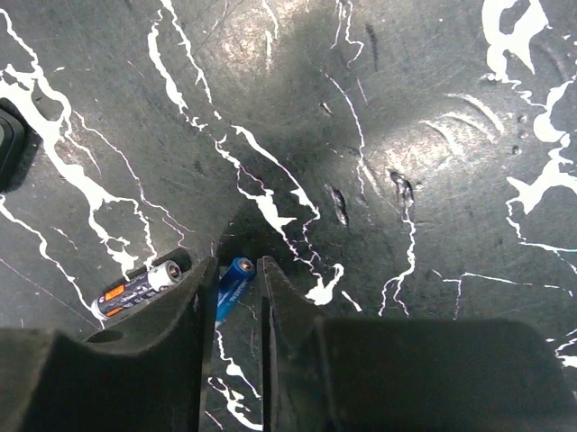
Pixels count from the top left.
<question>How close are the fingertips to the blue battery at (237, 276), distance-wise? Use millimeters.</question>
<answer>4 mm</answer>
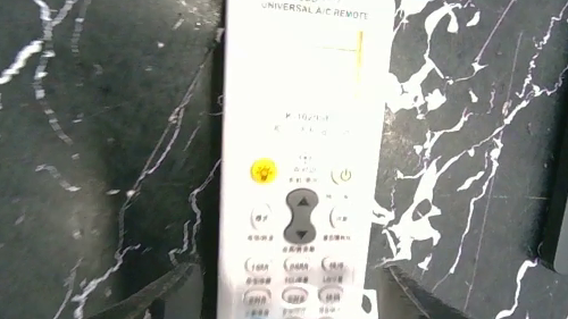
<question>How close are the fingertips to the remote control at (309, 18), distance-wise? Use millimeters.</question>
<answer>75 mm</answer>
